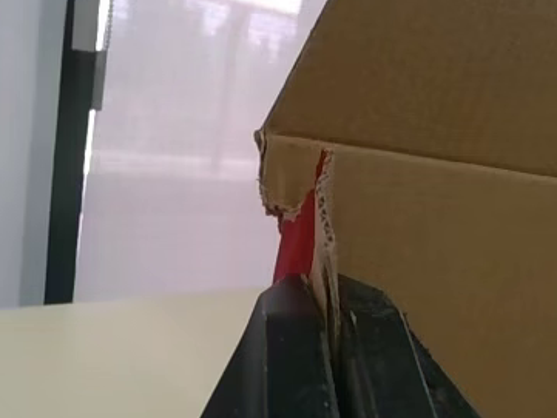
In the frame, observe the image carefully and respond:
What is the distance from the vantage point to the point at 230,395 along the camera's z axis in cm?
6.7

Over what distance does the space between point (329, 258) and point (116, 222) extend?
29.30 inches

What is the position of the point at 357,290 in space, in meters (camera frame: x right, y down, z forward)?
(0.011, 0.011, 0.081)

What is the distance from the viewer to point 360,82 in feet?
0.358

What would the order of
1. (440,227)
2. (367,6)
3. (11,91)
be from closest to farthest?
(367,6)
(440,227)
(11,91)

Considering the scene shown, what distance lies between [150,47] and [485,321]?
2.256 feet

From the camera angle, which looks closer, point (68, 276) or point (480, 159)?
point (480, 159)

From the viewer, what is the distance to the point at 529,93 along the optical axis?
0.123 metres

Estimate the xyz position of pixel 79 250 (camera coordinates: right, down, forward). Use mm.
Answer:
(-258, 54, 777)

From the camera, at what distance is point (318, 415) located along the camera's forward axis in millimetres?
62

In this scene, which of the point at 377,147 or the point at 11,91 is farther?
the point at 11,91

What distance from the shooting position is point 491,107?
0.121m

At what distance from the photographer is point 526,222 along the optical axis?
137mm

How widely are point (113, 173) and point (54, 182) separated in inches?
2.90

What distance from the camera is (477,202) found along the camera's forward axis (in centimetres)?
12.9

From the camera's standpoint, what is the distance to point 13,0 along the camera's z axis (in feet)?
2.163

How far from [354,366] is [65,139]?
717 mm

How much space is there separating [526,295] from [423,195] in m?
0.046

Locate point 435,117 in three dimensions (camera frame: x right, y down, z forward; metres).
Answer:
(0.030, -0.017, 0.118)

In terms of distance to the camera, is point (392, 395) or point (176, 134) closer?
point (392, 395)

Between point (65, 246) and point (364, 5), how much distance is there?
28.57 inches

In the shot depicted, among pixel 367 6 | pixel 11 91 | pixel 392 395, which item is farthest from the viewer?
pixel 11 91

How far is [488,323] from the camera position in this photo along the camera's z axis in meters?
0.146
